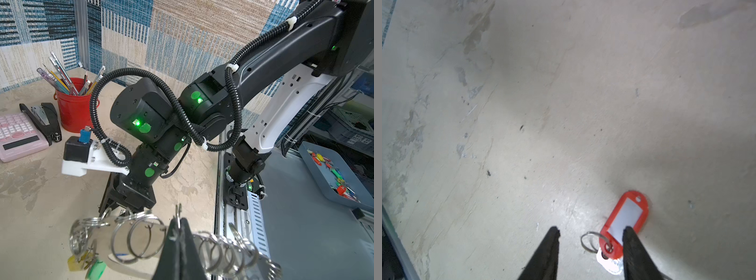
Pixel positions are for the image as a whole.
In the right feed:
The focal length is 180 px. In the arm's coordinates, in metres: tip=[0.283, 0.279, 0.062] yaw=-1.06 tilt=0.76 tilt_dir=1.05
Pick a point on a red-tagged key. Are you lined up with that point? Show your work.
Red-tagged key: pixel (628, 212)
Going straight down, the gripper lands at: (614, 219)
Offset right in the image ≈ 0.010 m
Offset up in the image ≈ 0.006 m
Image right, in the arm's axes = (cos(yaw), sin(yaw)) = (cos(-1.06), sin(-1.06)) = (0.489, -0.872)
Image up, in the arm's axes = (-sin(yaw), cos(yaw)) = (0.872, 0.489)
Move = offset right × image right + offset up × image up = 0.010 × (0.489, -0.872) + 0.006 × (0.872, 0.489) = (0.010, -0.006) m
Goal = tip + move = (0.283, 0.279) + (0.010, -0.006) = (0.293, 0.273) m
Length of the move = √(0.010² + (-0.006)²) = 0.012 m
Lined up (within 0.02 m)? 0.012 < 0.02, so yes
